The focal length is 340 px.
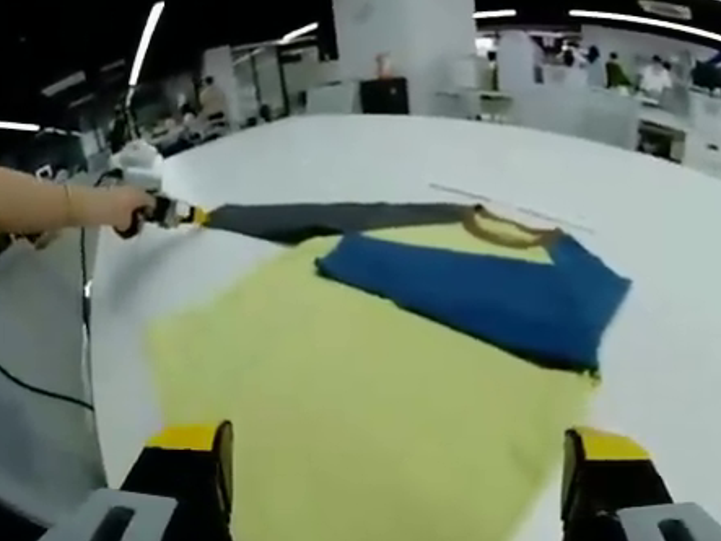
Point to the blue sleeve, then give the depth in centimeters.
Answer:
[480, 287], 31.2 centimeters

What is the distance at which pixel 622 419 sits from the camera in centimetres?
16.9

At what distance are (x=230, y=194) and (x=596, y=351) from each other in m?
0.707

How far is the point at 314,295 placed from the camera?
34.6 cm

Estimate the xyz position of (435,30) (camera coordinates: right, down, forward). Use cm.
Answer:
(62.5, -216.2, 250.7)

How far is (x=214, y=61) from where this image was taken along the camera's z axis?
4087 millimetres

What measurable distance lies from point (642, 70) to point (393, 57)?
478.3cm

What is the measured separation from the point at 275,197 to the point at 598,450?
62.3 cm

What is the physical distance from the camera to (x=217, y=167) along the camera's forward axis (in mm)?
996

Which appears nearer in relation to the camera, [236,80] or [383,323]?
[383,323]

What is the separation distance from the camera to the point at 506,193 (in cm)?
51.1

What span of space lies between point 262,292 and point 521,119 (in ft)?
3.441

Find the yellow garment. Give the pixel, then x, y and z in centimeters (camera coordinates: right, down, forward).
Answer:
(357, 421), at (-0.3, 10.1, 21.7)

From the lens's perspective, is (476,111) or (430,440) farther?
(476,111)

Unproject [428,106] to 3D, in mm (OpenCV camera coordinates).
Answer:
(576, -1433, 2741)

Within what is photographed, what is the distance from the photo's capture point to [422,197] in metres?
0.525

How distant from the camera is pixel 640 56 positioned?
142.29 inches

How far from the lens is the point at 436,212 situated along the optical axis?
1.535ft

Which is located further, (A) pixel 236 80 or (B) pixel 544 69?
(A) pixel 236 80
